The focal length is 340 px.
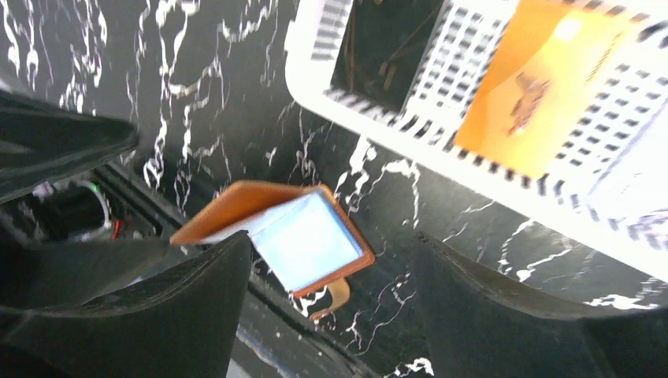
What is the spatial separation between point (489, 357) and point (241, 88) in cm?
27.2

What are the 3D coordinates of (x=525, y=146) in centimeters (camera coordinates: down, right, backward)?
(-2.7, 10.9, -19.4)

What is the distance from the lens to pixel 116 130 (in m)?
0.144

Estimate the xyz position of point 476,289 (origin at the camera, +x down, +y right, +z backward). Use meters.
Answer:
(0.024, 0.035, -0.083)

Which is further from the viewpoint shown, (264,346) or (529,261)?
(264,346)

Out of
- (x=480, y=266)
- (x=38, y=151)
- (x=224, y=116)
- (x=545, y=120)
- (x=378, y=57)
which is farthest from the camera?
(x=224, y=116)

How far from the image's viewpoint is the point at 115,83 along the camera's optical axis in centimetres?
35.9

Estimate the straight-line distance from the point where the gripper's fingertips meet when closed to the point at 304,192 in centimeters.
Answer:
13.4

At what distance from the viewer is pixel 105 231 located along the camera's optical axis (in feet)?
1.416

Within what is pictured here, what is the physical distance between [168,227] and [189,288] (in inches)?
14.13

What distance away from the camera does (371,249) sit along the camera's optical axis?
0.930 feet

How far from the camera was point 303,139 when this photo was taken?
0.278 metres

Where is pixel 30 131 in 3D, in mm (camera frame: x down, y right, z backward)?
(-24, -119, -132)

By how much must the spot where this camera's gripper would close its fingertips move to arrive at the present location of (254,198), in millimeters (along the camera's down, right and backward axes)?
(-15, -55, -93)

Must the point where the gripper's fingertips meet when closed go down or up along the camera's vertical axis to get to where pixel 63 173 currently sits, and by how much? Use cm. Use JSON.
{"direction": "up", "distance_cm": 2.6}

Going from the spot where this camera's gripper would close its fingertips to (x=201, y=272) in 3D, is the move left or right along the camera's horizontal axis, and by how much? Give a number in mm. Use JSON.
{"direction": "left", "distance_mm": 35}

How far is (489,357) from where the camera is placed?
0.242 ft

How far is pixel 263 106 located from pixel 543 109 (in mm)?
202

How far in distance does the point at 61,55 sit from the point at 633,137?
0.529 meters

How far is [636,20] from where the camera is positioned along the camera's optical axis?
15.8cm

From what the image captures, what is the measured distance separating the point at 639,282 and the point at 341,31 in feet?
0.793

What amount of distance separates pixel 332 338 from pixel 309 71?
0.256m

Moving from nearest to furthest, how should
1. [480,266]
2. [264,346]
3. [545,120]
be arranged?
[480,266] → [545,120] → [264,346]

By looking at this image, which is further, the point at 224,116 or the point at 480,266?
the point at 224,116

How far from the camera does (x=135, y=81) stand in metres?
0.344

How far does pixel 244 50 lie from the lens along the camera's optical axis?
0.274 meters

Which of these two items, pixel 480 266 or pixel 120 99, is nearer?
pixel 480 266
